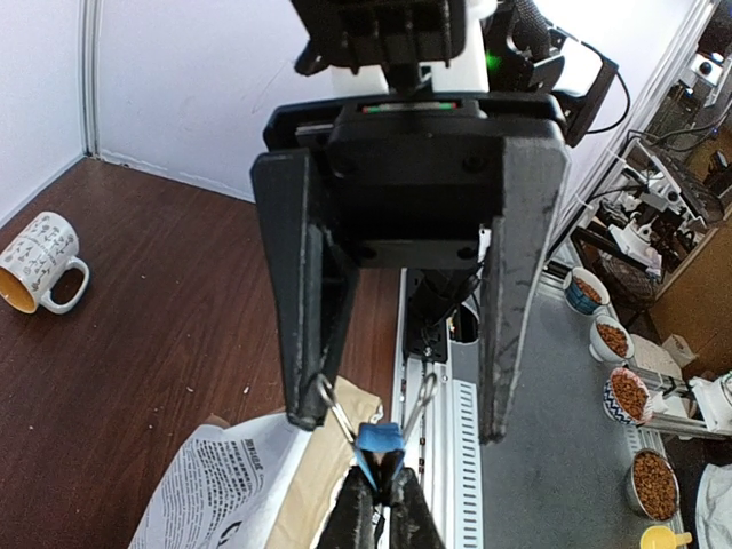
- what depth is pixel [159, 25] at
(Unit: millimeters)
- Pixel [159, 25] is at a depth of 505 millimeters.
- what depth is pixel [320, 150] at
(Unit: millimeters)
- Pixel [320, 150] is at a depth of 119 millimeters.
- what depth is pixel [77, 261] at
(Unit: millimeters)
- Pixel [77, 261] is at a depth of 426 millimeters.
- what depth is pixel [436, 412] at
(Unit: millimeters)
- Pixel [436, 412] is at a depth of 496 millimeters.
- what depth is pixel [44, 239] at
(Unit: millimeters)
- Pixel [44, 239] is at a depth of 368 millimeters.
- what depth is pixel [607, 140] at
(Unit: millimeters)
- Pixel [607, 140] is at a depth of 572 millimeters.
